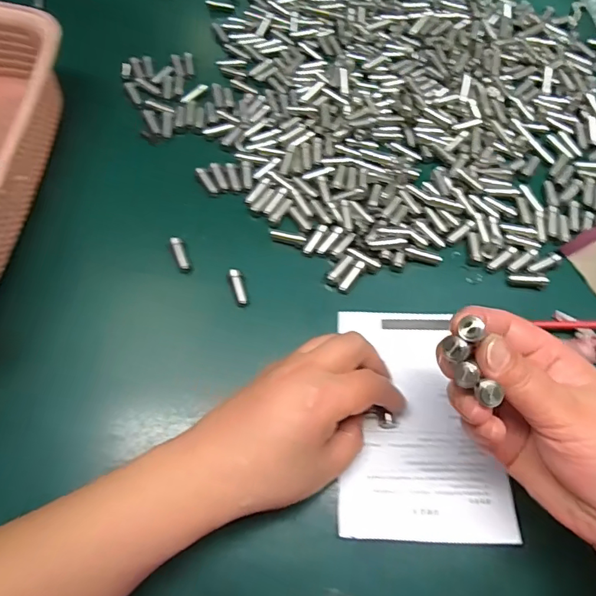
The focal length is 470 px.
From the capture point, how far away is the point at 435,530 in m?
0.295

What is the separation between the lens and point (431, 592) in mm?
287

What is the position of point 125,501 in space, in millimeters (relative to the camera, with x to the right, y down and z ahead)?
(-83, 96, 251)

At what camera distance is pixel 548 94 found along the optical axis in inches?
16.73

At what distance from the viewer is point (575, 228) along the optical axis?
0.367 m

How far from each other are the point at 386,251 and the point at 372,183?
0.218ft

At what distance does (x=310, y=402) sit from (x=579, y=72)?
1.384 feet

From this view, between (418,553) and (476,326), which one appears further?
(418,553)

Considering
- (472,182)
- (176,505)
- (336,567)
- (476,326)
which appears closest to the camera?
(476,326)

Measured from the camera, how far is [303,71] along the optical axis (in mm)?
439

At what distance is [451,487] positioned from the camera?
30.5 cm

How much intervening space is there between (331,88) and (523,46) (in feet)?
0.679

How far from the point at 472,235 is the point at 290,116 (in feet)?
0.634

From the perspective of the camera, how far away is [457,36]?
1.465ft

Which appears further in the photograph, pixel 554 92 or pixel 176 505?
pixel 554 92

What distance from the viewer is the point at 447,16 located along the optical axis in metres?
0.455

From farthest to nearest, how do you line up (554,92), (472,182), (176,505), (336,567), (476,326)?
(554,92) → (472,182) → (336,567) → (176,505) → (476,326)

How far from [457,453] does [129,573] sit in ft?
0.638

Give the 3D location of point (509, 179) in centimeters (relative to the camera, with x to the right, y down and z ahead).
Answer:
(18.1, -10.2, 38.2)

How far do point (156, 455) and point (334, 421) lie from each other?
95 mm

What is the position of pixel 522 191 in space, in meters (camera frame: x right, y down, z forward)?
(0.190, -0.091, 0.380)

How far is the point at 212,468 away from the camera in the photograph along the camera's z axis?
25.7 centimetres

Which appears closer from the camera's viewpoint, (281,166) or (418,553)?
(418,553)
